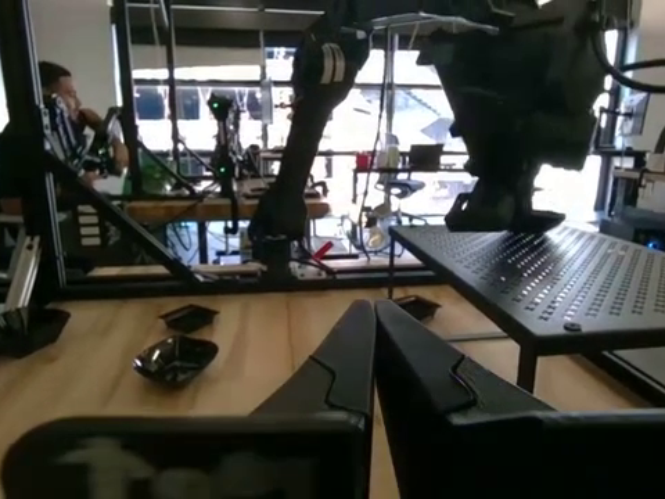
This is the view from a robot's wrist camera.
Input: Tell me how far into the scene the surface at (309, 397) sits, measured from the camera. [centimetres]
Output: 6.2
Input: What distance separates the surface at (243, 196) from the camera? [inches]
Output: 71.0
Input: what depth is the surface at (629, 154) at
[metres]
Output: 3.925
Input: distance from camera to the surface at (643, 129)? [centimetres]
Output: 400.6
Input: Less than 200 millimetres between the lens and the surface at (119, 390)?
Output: Nope
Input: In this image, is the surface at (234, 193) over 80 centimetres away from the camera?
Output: Yep
